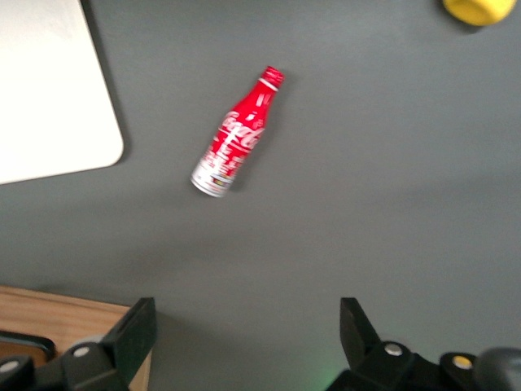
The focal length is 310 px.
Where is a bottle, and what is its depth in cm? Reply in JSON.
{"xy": [241, 129], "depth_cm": 40.5}
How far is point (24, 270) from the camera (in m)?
0.516
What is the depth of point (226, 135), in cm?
40.9
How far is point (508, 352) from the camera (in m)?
0.107
